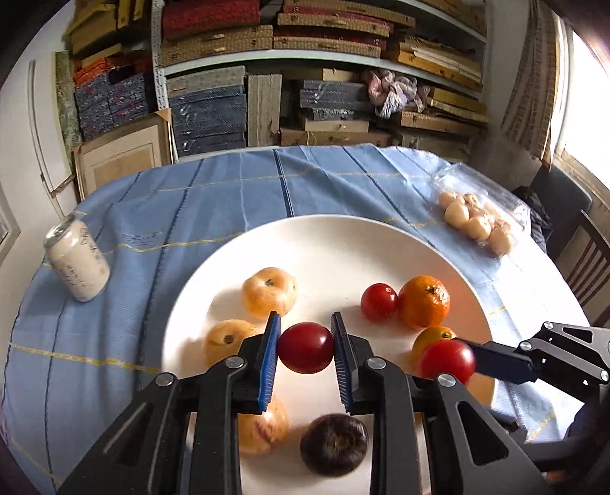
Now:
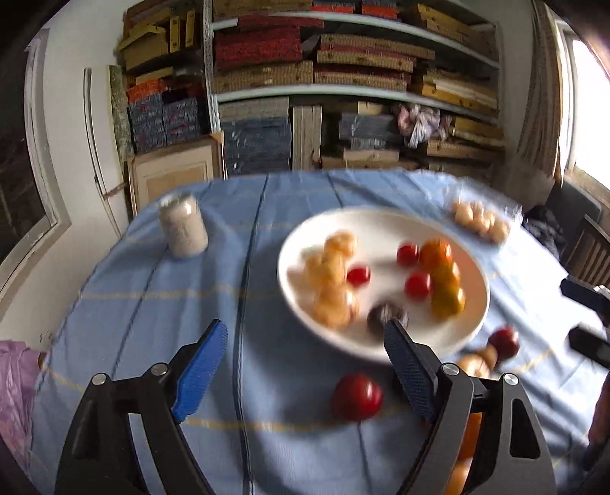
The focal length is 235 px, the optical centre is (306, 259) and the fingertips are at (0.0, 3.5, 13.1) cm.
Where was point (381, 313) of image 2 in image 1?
[324, 446]
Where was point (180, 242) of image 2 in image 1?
[71, 284]
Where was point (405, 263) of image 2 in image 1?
[374, 316]
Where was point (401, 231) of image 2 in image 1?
[370, 252]
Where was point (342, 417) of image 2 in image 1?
out of view
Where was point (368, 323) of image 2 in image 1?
[304, 454]
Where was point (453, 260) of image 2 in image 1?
[449, 309]
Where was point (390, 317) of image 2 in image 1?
[338, 451]
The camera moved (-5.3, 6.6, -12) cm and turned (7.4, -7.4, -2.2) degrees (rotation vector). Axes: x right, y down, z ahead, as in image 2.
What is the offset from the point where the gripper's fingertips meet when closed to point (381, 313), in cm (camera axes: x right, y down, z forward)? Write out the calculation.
Match in image 1: (324, 446)
Lens distortion: too large to triangulate
Depth ≈ 20.6 cm
Right of the camera ≈ 6.9 cm
Down from the camera ≈ 5.1 cm
From the fingertips = (right, down, depth) - fingertips = (6.9, 5.1, 20.6) - (0.0, 3.5, 13.1) = (6.9, 1.6, 7.5) cm
Between the fingers? no
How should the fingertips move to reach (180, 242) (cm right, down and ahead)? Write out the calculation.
Match in image 1: (71, 284)
Lens distortion: too large to triangulate
Depth ≈ 30.8 cm
Right of the camera ≈ -18.4 cm
Down from the camera ≈ -2.5 cm
From the fingertips = (right, down, depth) - fingertips = (-18.4, -2.5, 30.8) - (0.0, 3.5, 13.1) = (-18.4, -6.0, 17.7) cm
Between the fingers? no
